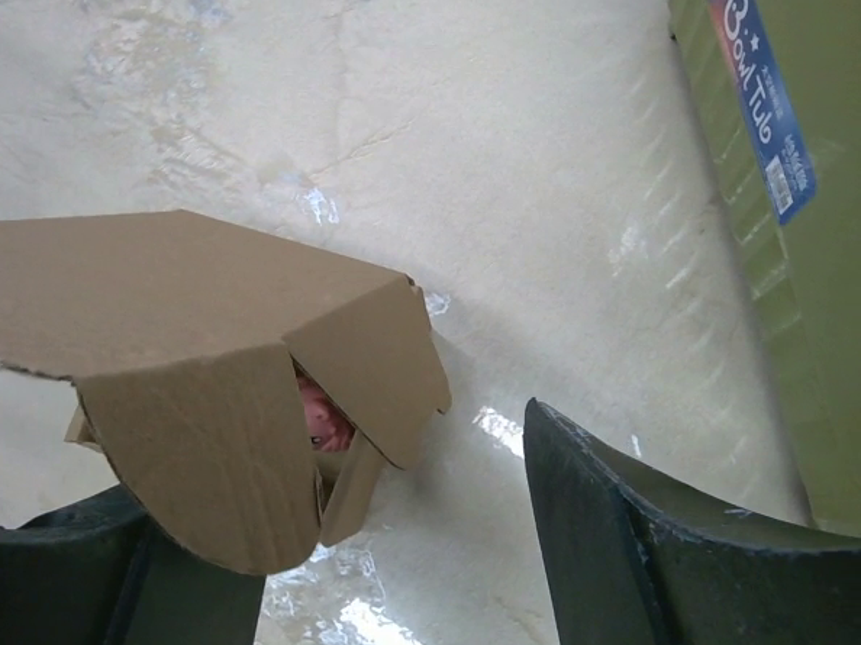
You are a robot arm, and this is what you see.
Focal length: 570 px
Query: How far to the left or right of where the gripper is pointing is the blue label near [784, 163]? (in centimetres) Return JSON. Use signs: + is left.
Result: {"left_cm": -12.5}
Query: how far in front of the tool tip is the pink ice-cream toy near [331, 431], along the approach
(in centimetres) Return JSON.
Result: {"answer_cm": 2.6}
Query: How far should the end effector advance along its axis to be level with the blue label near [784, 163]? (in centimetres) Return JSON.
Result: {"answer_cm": 8.3}
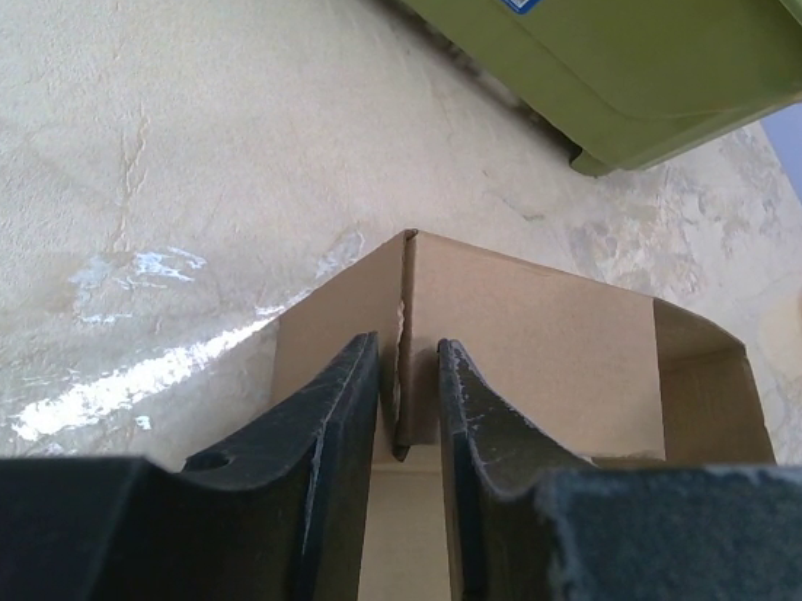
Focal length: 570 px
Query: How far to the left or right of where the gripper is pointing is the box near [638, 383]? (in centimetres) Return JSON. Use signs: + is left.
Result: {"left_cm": -7.7}
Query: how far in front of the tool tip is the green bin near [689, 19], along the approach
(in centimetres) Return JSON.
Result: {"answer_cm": 17.1}
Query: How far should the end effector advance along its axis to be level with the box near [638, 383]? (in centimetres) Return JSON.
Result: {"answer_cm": 1.6}
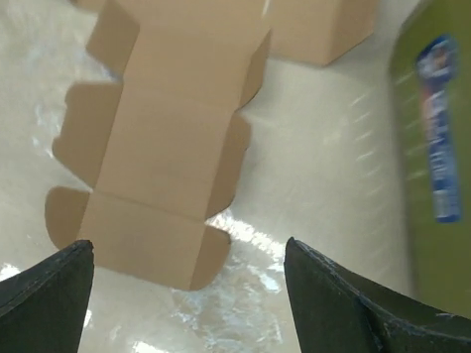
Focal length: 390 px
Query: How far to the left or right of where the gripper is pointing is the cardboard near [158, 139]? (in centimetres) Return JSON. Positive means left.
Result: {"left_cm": 2.8}
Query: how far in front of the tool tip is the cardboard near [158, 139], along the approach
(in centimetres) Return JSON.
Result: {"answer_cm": 17.9}
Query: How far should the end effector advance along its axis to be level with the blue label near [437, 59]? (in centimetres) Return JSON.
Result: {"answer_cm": 14.9}
